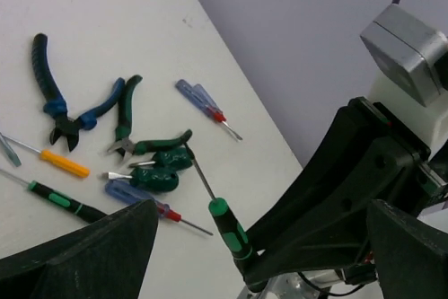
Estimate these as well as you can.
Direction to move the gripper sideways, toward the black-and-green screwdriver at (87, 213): left.
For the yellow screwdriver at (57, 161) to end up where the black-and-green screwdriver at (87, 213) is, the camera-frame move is 3.3cm to the right, 5.5cm down and 0.1cm back.
